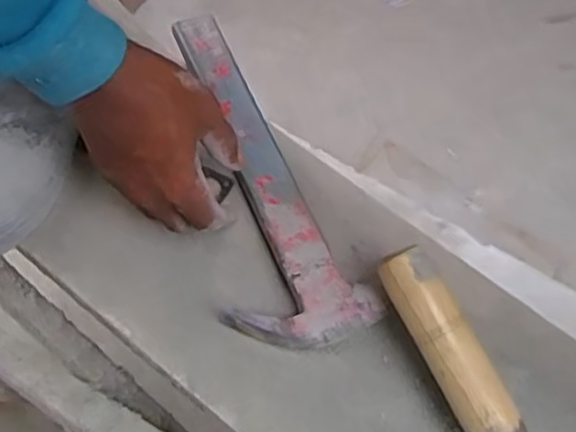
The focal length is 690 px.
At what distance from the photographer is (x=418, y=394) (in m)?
0.45

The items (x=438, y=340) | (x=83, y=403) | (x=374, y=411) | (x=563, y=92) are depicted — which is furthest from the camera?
(x=563, y=92)

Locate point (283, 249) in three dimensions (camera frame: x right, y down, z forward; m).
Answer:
(-0.003, 0.022, 0.460)

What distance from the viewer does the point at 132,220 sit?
47.9 centimetres

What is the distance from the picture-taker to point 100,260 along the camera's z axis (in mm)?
467

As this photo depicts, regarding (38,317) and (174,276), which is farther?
(38,317)

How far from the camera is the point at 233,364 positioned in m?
0.45

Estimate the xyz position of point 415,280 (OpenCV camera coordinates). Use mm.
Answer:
(74, 38, 406)

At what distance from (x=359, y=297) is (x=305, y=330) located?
41 millimetres

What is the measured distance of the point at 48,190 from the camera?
18.00 inches

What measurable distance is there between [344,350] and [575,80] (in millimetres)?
1856

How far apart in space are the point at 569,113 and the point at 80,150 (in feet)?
6.04

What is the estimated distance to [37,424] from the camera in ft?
3.98

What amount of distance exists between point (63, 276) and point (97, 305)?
33 millimetres

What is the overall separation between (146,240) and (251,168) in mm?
88

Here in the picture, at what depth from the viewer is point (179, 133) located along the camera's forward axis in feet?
1.26

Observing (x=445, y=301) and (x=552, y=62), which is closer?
(x=445, y=301)

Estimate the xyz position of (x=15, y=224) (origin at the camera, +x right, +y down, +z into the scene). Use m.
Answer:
(-0.175, 0.006, 0.439)

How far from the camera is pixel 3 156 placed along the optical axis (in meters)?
0.45

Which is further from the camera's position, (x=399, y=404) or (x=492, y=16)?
(x=492, y=16)

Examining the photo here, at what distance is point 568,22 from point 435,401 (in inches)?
77.79

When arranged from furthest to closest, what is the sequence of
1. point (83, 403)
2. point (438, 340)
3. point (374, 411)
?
1. point (83, 403)
2. point (374, 411)
3. point (438, 340)

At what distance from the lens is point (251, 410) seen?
43.8 cm
